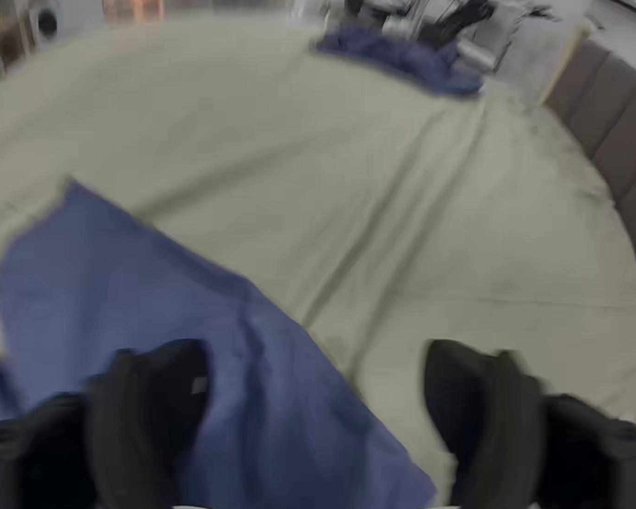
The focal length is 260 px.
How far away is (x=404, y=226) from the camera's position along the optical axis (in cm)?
16.4

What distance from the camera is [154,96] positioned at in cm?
17.7

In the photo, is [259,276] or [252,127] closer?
[259,276]

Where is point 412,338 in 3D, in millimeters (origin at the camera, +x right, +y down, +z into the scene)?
(50, 46, 132)

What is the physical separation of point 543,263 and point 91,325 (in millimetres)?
327

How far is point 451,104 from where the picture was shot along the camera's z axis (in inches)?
10.88

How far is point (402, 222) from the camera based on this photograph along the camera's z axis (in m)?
0.166

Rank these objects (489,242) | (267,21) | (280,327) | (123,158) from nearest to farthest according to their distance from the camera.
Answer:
(280,327) < (123,158) < (489,242) < (267,21)

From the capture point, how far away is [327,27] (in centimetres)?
33.5

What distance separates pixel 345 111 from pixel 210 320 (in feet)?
0.662

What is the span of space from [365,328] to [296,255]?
0.052m

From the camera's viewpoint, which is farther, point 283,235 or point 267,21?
point 267,21

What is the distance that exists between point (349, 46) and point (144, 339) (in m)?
0.417

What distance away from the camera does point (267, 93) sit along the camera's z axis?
20.4cm

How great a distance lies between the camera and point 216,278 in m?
0.121

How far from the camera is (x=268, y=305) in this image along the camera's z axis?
120 mm

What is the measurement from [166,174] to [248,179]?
0.055 m

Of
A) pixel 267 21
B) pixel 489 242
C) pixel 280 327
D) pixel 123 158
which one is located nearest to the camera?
pixel 280 327

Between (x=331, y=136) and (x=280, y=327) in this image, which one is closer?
(x=280, y=327)

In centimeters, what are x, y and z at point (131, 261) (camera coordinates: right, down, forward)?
(-9.2, 0.6, 10.9)

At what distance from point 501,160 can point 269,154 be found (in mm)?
258

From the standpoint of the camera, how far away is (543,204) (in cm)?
22.7

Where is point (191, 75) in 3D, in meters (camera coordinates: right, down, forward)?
(-0.126, -0.174, 0.199)
